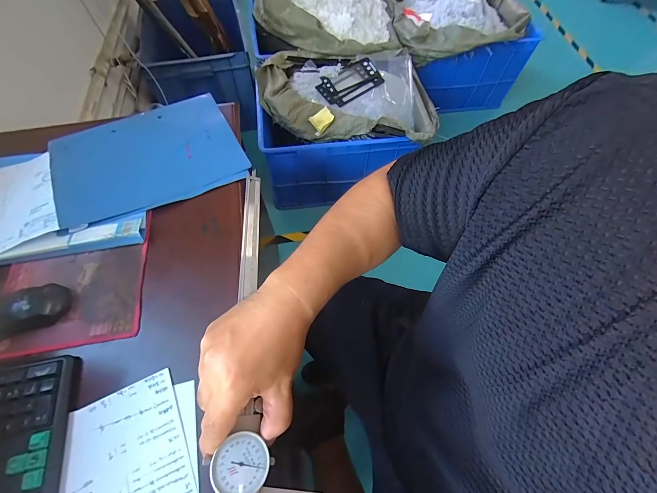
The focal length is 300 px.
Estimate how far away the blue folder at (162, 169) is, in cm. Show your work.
Edges: (52, 190), (234, 134)
Actual size: about 35.4 cm
Size in pixels = sqrt((234 - 52)^2 + (190 - 134)^2) = 190 px
Distance = focal length * actual size / size in pixels = 300 * 35.4 / 190 = 55.9 cm
